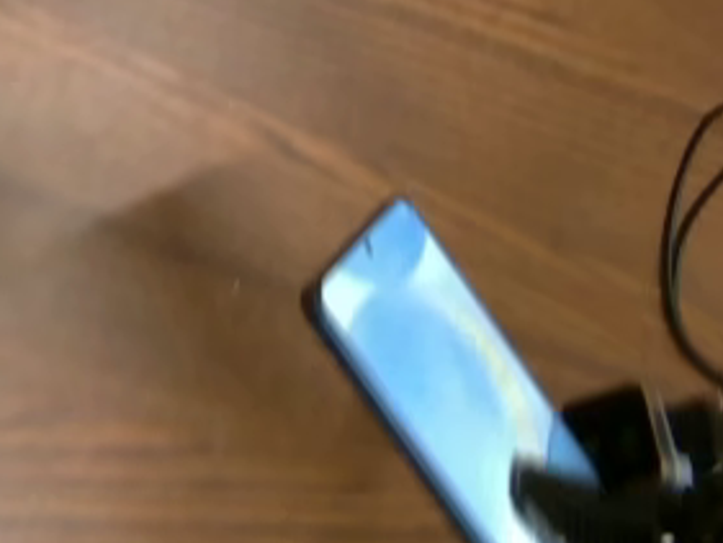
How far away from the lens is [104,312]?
38.1 centimetres

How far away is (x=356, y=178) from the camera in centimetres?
43.9

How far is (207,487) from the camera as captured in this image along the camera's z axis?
42.7 centimetres

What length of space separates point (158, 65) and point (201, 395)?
163 mm

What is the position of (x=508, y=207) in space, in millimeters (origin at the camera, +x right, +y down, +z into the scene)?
(81, -37, 495)

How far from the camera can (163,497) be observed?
416 mm

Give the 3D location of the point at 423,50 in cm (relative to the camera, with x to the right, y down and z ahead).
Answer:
(3.1, -11.7, 44.5)

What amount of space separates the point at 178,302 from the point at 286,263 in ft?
0.20

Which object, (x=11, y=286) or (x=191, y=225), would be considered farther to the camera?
(x=191, y=225)

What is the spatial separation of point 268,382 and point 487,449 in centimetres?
17.7

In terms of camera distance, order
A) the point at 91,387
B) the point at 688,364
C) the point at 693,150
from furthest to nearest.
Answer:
the point at 688,364, the point at 693,150, the point at 91,387

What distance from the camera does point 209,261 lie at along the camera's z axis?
404 mm

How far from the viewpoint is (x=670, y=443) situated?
1.175 feet

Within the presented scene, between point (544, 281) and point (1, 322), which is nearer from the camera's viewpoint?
point (1, 322)

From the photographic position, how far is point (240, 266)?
1.358ft

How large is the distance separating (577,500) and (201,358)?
19.9 centimetres

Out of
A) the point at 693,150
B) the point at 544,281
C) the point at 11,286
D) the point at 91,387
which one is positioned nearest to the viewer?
the point at 11,286

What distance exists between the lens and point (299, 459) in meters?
0.45

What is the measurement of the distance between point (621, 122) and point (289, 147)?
224 mm

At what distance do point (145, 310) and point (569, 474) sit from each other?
0.20 meters

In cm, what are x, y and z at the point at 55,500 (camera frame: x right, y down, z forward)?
(-14.5, 10.9, 38.6)

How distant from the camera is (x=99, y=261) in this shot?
0.38 m
